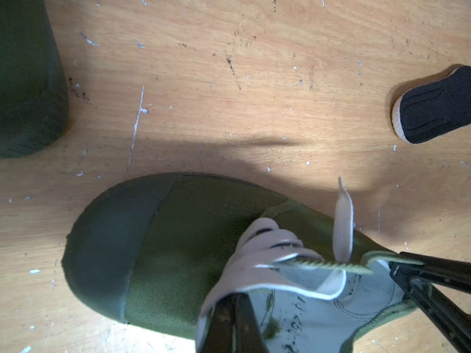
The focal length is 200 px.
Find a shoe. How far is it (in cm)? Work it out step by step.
Location: (437, 107)
Opposite edges: (430, 83), (451, 130)
Size in pixels = √((451 - 430)² + (130 - 83)²) = 51 px
Real size ≈ 7.3 cm
Distance = focal length × real size / size in pixels = 200 × 7.3 / 51 = 28.6 cm
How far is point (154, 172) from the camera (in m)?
0.152
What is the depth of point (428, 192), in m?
0.275
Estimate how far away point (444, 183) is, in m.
0.289
